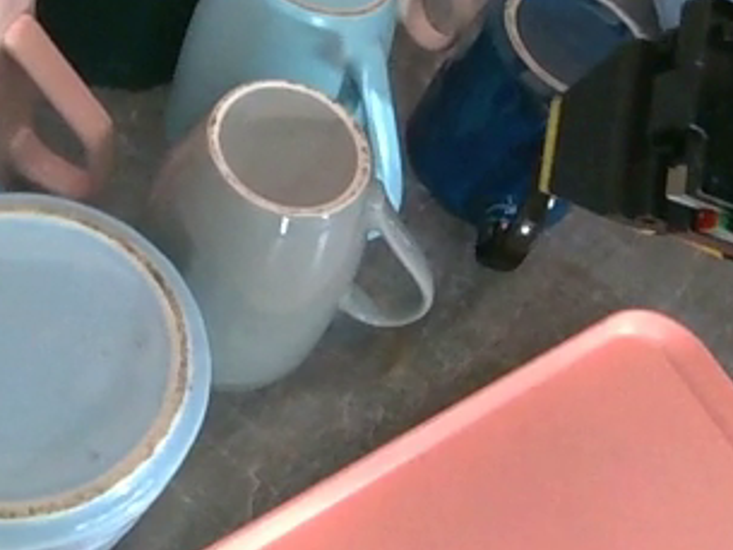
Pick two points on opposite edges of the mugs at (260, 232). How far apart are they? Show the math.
Physical size ≈ 6.4 cm
Edges: (183, 260), (378, 190)
Apparent size = √((378 − 183)² + (260 − 190)²) = 207 px
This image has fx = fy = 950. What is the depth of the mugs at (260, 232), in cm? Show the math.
Depth = focal length × physical size ÷ apparent size = 950 × 6.4 ÷ 207 = 29.4 cm
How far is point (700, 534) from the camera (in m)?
0.384
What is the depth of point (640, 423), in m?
0.402
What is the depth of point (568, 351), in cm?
40.4
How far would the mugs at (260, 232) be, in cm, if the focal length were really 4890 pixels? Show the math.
Depth = focal length × physical size ÷ apparent size = 4890 × 6.4 ÷ 207 = 151.2 cm
